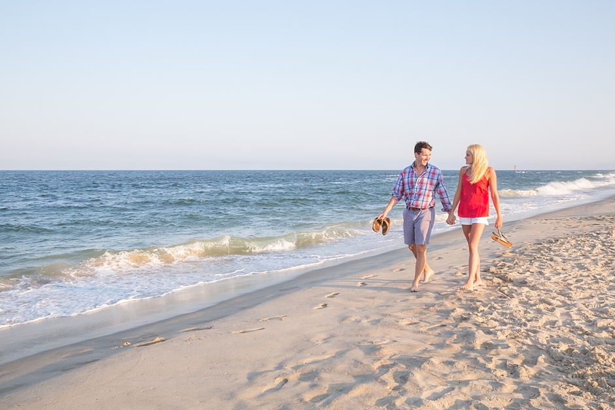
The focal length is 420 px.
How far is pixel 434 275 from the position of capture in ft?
19.6

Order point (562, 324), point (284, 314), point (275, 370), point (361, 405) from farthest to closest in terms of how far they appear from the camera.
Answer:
point (284, 314) → point (562, 324) → point (275, 370) → point (361, 405)

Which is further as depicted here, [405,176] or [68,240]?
[68,240]

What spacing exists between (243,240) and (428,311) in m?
7.48

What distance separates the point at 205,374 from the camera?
125 inches

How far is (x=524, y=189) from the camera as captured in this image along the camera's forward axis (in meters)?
33.2

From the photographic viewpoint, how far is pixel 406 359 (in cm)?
314

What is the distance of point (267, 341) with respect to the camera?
3.80 meters

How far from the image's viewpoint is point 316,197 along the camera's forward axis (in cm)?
2620

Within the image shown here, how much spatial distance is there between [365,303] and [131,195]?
25436 mm

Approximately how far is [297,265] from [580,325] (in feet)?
18.2

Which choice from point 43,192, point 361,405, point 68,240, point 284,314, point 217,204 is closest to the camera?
point 361,405

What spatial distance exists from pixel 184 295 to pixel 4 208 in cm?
1711

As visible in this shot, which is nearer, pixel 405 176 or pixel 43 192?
pixel 405 176

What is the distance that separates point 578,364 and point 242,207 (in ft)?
58.2

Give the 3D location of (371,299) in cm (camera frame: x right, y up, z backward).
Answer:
(76, -113, -500)

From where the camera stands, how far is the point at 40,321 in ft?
17.5

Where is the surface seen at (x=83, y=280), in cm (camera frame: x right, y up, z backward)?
(-408, -137, -762)

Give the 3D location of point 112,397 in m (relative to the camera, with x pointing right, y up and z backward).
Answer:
(-1.36, -1.35, -2.93)

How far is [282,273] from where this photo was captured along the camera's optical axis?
783 centimetres

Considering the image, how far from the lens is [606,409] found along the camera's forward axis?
7.71ft

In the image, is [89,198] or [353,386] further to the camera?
[89,198]

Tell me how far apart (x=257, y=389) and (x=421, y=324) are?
1.79 meters
